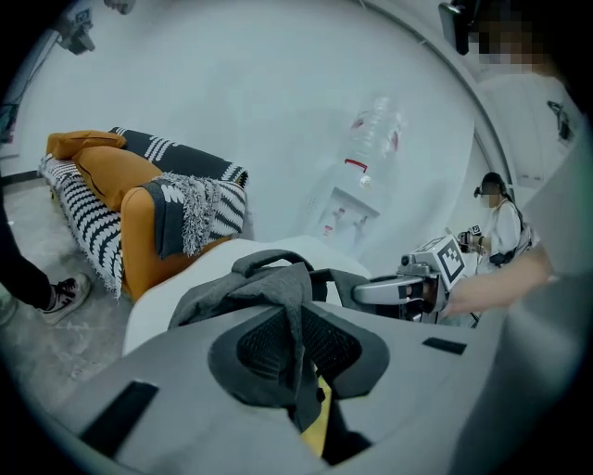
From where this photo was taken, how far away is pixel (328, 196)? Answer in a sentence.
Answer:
It's 21.3 inches away.
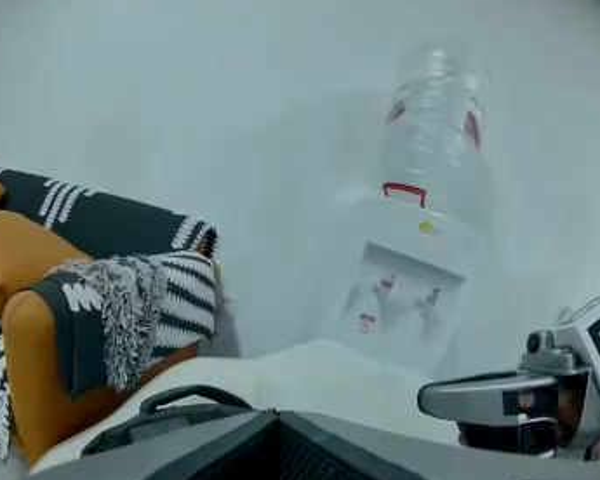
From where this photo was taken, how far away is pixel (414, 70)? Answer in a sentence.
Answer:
It's 24.7 inches away.
